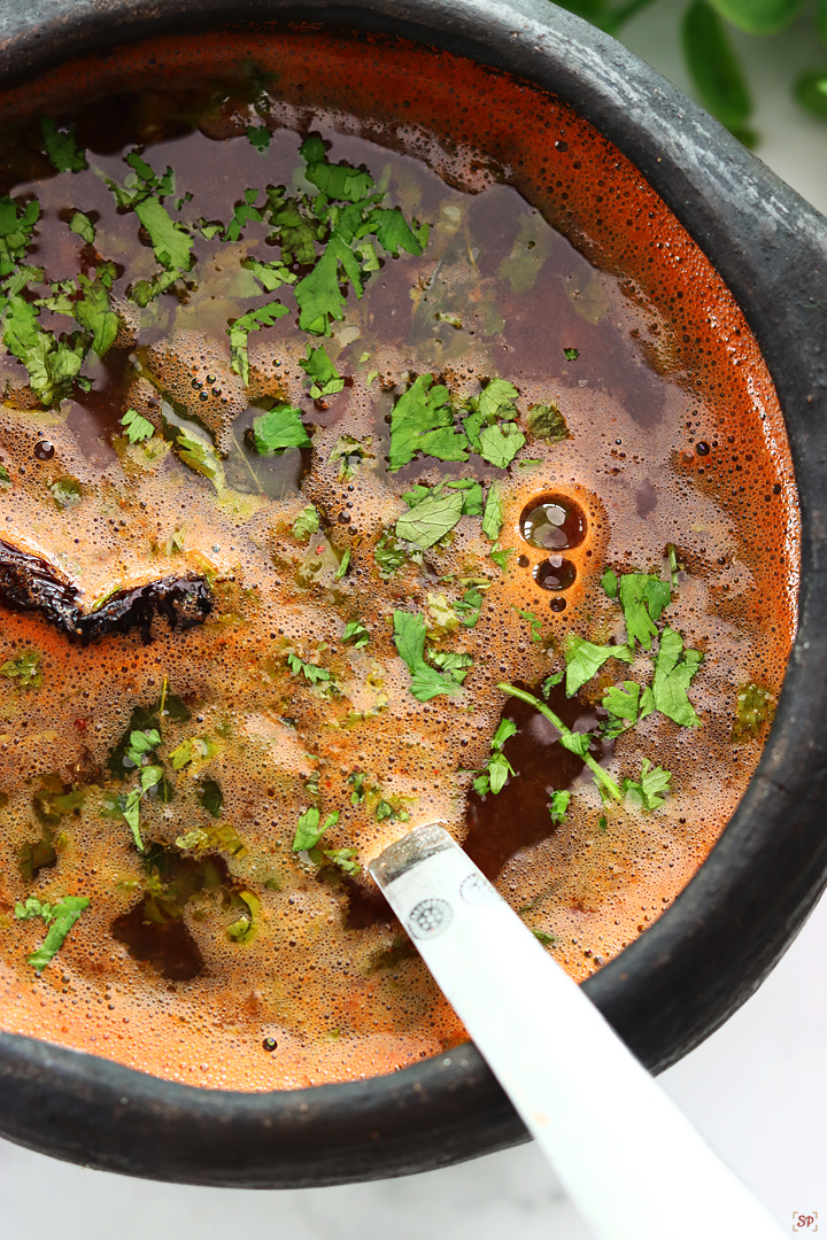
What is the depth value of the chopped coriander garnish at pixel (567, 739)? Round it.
Approx. 25 centimetres.
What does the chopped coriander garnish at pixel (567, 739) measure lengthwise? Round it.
Approx. 3 centimetres.
